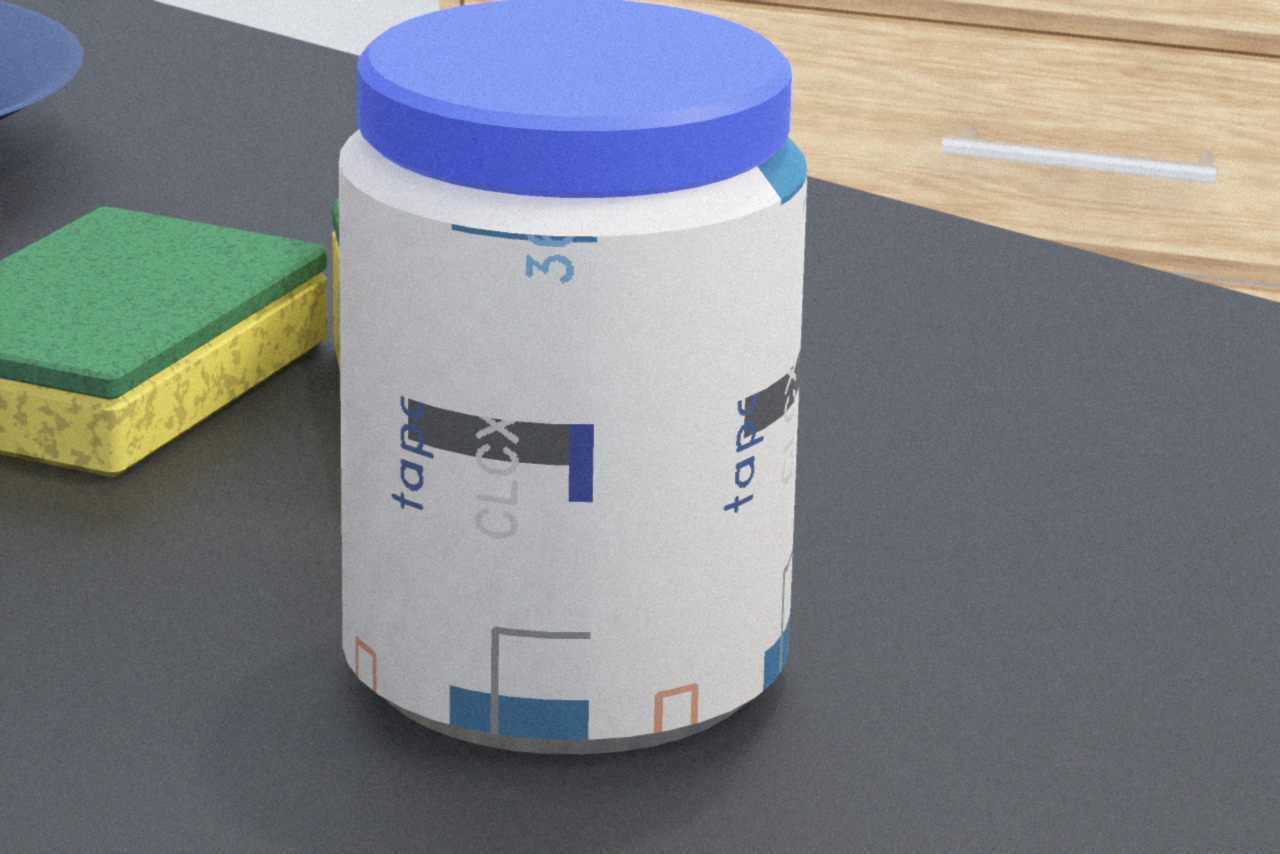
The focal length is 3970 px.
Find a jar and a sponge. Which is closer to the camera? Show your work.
Jar: at (569, 371), depth ≈ 69.8 cm
Sponge: at (144, 332), depth ≈ 86.4 cm
Depths: 69.8 < 86.4
Answer: jar
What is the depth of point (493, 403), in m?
0.703
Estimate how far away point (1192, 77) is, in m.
2.311
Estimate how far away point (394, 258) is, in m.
0.705
